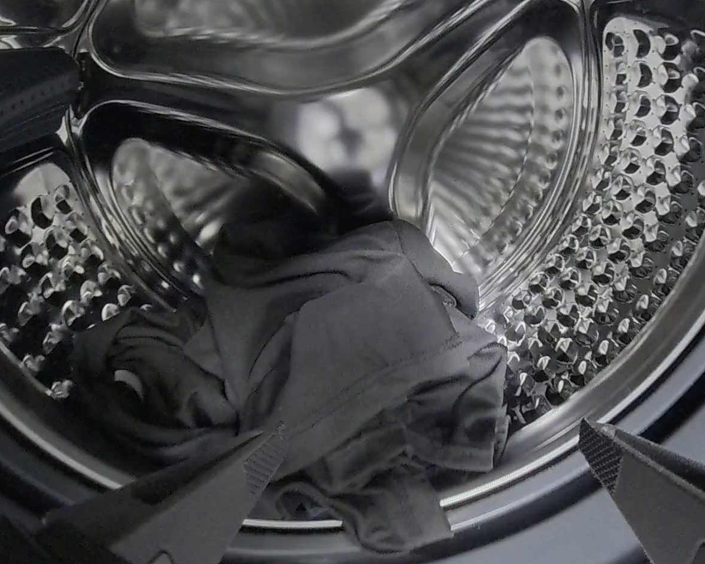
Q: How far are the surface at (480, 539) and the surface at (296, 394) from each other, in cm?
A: about 11.5 cm
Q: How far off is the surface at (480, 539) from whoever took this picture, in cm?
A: about 11.7 cm
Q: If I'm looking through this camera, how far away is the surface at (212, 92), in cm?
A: about 20.9 cm
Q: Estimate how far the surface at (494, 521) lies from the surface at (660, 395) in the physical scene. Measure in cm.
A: about 10.2 cm
